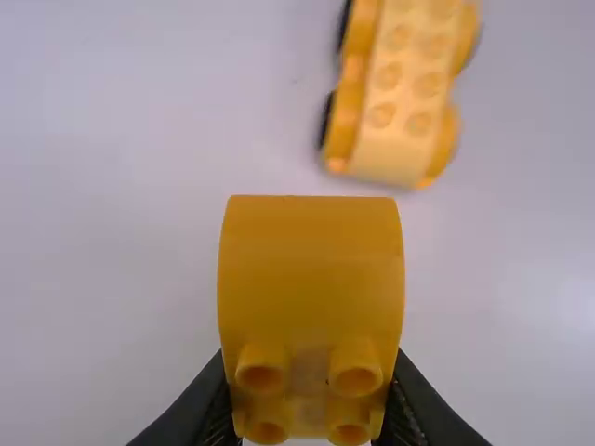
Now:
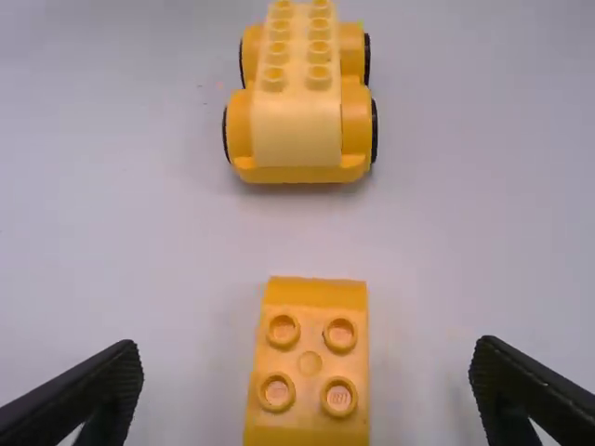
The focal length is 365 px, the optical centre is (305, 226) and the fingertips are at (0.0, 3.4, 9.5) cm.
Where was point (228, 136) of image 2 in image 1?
[328, 142]
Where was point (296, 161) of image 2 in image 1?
[380, 178]
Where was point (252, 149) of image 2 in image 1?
[349, 160]
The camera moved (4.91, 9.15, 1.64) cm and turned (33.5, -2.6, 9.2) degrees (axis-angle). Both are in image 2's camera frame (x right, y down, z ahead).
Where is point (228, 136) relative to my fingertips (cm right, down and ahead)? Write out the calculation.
Match in image 1: (328, 142)
Lens distortion: small
Corrected for the turn = (328, 142) rotated by (-33.5, 2.6, -9.2) degrees = (350, 358)
Parallax in y = 358 - 136 = 222 px
Pixels from centre = 358 - 226 = 132 px
Depth = (focal length * move down - pixels from centre * move ahead) / parallax = (365 * 9.15 - 132 * 1.64) / 222 = (3339.75 - 216.48) / 222 = 3123.27 / 222 = 14.1 cm
Right of the camera = (x - centre x) * depth / focal length = (228 - 305) * 14.1 / 365 = -3.0 cm
Down from the camera = (y - centre y) * depth / focal length = (136 - 226) * 14.1 / 365 = -3.5 cm
From the fingertips = (right, down, depth) - fingertips = (-3.0, -3.5, 14.1) - (0.0, 3.4, 9.5) = (-3.0, -6.9, 4.6) cm
Between the fingers? no
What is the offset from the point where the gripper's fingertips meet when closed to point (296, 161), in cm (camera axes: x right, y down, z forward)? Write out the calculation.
Match in image 1: (380, 178)
Lens distortion: small
Corrected for the turn = (380, 178) rotated by (-33.5, 2.6, -9.2) degrees = (415, 389)
Parallax in y = 389 - 161 = 228 px
Pixels from centre = 389 - 226 = 163 px
Depth = (focal length * move down - pixels from centre * move ahead) / parallax = (365 * 9.15 - 163 * 1.64) / 228 = (3339.75 - 267.32) / 228 = 3072.43 / 228 = 13.5 cm
Right of the camera = (x - centre x) * depth / focal length = (296 - 305) * 13.5 / 365 = -0.3 cm
Down from the camera = (y - centre y) * depth / focal length = (161 - 226) * 13.5 / 365 = -2.4 cm
From the fingertips = (right, down, depth) - fingertips = (-0.3, -2.4, 13.5) - (0.0, 3.4, 9.5) = (-0.3, -5.8, 4.0) cm
Between the fingers? no
